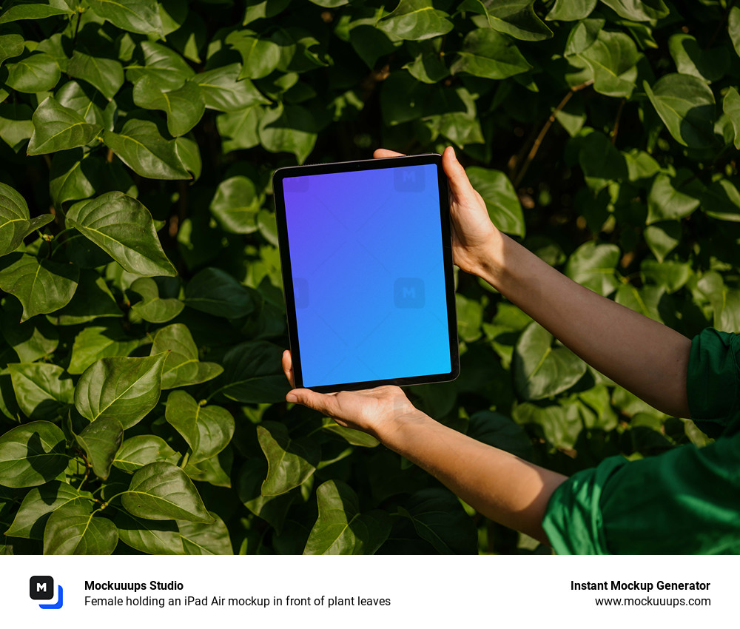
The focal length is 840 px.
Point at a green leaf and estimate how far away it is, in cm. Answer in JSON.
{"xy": [122, 232], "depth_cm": 85.3}
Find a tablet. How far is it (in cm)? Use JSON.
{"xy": [368, 272], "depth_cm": 93.2}
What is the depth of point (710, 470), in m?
0.667
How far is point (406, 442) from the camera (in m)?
0.832
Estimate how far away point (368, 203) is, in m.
0.913
